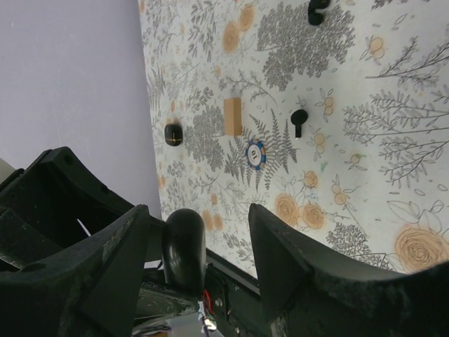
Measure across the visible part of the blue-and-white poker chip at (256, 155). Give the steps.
True size ≈ 3.9 cm
Edge pixels: (256, 139), (256, 169)
Apparent size = 169 − 139 = 30 px
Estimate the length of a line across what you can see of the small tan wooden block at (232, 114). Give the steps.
True size ≈ 4.9 cm
Edge pixels: (232, 97), (232, 135)
Apparent size = 135 − 97 = 38 px
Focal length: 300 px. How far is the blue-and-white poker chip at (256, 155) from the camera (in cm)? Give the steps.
Depth = focal length × true size ÷ apparent size = 300 × 3.9 ÷ 30 = 39.0 cm
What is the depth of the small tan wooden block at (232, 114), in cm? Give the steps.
Depth = focal length × true size ÷ apparent size = 300 × 4.9 ÷ 38 = 38.7 cm
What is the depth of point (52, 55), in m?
0.725
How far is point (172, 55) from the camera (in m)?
0.580
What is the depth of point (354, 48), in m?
0.252
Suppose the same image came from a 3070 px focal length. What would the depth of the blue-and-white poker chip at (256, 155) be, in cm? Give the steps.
Depth = focal length × true size ÷ apparent size = 3070 × 3.9 ÷ 30 = 399.1 cm
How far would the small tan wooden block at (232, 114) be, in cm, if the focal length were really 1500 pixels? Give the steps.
Depth = focal length × true size ÷ apparent size = 1500 × 4.9 ÷ 38 = 193.4 cm
